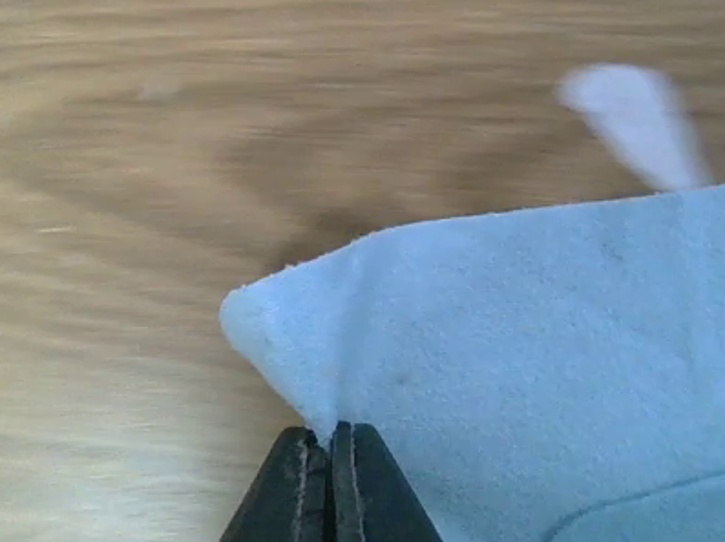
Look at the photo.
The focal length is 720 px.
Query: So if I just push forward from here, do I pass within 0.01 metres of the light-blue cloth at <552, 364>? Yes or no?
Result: no
